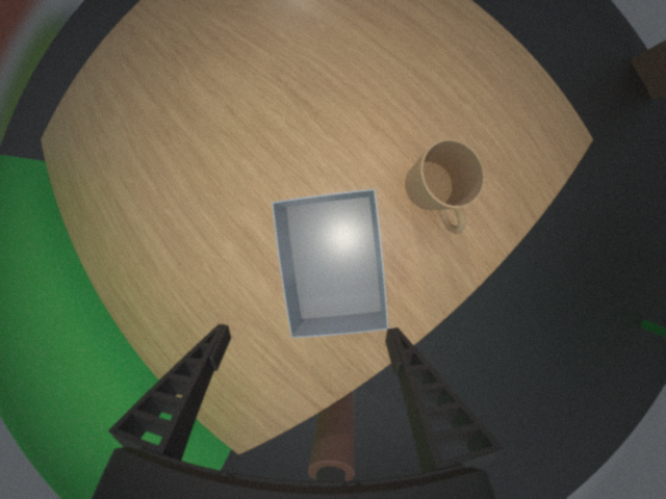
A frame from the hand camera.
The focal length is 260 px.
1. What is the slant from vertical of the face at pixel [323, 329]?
0 deg
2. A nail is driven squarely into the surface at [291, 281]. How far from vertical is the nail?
88 deg
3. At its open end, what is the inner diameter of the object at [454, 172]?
70 mm
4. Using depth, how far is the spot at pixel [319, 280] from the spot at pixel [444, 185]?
216 mm
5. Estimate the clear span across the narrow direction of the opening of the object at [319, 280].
112 mm
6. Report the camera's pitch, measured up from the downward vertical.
6 deg
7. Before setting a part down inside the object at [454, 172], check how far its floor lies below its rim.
87 mm
